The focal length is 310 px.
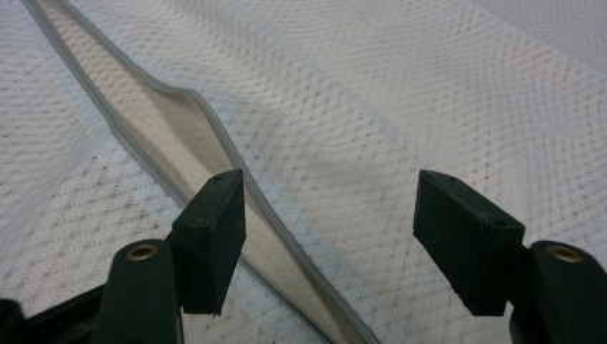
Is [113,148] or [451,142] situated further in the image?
[451,142]

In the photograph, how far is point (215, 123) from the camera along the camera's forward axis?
0.15 metres

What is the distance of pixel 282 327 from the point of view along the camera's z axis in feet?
0.39

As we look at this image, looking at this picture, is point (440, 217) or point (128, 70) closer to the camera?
point (440, 217)

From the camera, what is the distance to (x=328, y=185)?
0.500ft

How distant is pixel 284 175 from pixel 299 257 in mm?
40

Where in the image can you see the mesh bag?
[430, 86]

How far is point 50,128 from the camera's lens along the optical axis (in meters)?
0.15

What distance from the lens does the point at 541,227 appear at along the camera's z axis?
150 millimetres

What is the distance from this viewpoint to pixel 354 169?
0.514ft

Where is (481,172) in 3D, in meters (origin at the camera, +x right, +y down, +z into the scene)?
(0.096, 0.000, 0.165)

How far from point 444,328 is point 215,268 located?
9.9 cm

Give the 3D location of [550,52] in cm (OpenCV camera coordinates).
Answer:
(16.6, -8.1, 20.6)

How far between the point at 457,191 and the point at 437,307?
0.220ft

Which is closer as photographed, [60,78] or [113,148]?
[113,148]

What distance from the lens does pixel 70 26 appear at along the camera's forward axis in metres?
0.19

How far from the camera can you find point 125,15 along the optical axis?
0.20m

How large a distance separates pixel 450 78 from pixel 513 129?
0.162 ft
